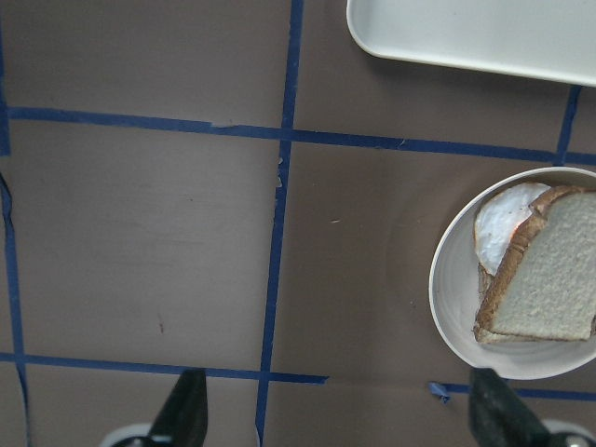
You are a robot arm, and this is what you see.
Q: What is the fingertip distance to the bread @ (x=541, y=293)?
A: 11.3 in
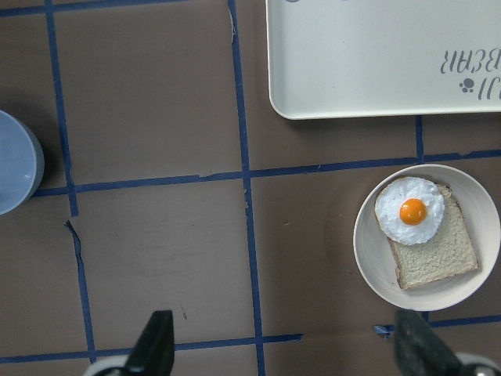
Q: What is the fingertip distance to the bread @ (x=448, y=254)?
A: 16.4 in
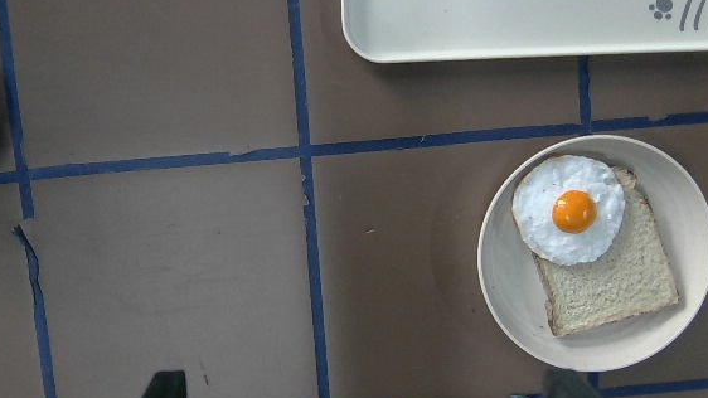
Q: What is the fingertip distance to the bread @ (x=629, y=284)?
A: 16.3 in
